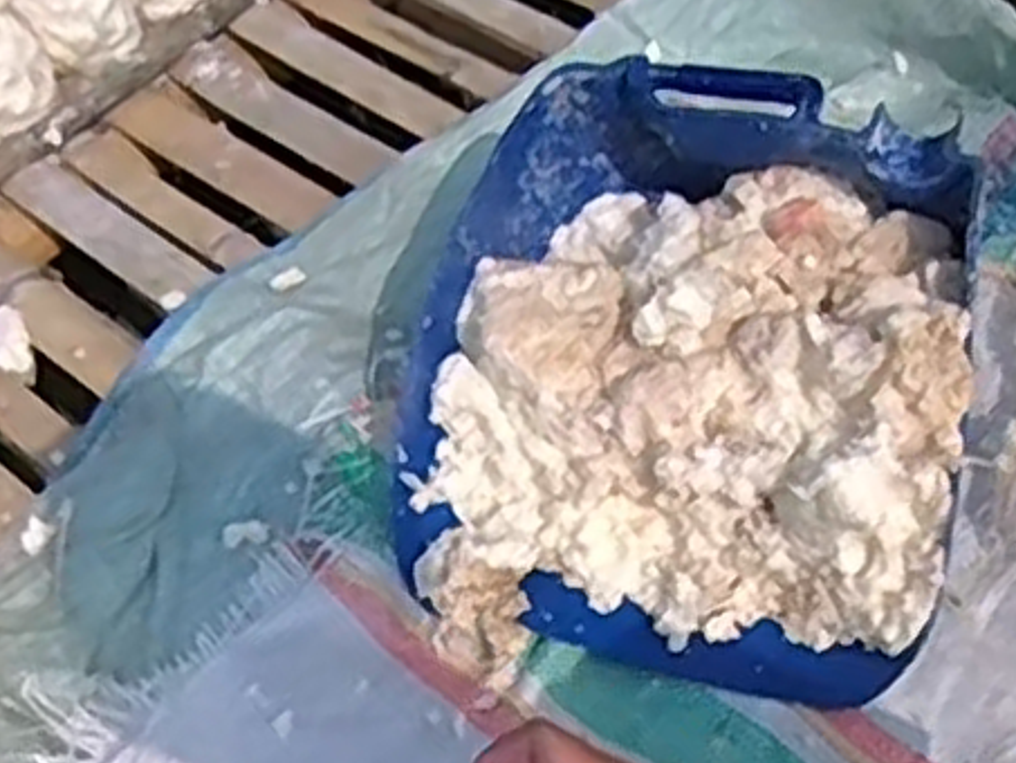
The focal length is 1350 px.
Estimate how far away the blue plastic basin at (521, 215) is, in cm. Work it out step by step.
Opposite edges: (717, 66), (639, 671)
True span ≈ 34.6 cm
Span in the image = √((717 − 639)² + (671 − 66)²) = 610 px
Depth = focal length × true span ÷ span in the image = 1350 × 34.6 ÷ 610 = 76.6 cm
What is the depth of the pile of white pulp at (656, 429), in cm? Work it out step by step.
Opposite edges: (432, 411), (968, 411)
True span ≈ 29.9 cm
Span in the image = 968 − 432 = 536 px
Depth = focal length × true span ÷ span in the image = 1350 × 29.9 ÷ 536 = 75.3 cm
